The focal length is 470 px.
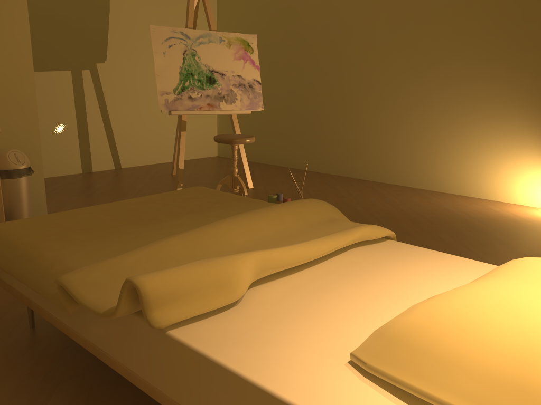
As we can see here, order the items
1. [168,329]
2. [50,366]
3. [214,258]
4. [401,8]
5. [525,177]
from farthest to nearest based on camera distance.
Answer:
[401,8] → [525,177] → [50,366] → [214,258] → [168,329]

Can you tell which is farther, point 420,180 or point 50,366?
point 420,180

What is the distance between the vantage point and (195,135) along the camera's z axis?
20.4 feet

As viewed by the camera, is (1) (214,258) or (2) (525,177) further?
(2) (525,177)

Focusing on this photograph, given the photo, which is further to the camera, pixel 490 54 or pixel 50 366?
pixel 490 54

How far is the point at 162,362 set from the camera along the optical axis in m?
1.15

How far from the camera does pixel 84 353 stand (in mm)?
1710

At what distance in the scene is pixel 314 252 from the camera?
59.2 inches

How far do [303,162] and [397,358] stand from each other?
15.6ft

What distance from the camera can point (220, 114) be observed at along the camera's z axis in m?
4.27

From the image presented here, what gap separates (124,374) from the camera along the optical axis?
1.28 m

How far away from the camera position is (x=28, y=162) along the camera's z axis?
3055 mm

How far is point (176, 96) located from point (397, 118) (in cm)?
220

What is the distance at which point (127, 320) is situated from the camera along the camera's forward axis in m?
1.23

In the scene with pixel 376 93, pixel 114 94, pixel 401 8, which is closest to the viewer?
pixel 401 8

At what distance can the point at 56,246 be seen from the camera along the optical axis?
5.16ft

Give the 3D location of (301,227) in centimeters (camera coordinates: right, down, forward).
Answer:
(12, 10, 184)

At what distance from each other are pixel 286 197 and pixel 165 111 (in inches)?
49.8

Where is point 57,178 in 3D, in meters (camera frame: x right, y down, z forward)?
(-2.18, -0.25, 4.79)

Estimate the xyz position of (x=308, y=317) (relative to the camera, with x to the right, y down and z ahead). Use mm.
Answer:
(99, 296, 1205)

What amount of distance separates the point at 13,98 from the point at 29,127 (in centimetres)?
22

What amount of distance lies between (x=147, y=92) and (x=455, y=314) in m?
5.18

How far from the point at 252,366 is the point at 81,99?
15.3 ft
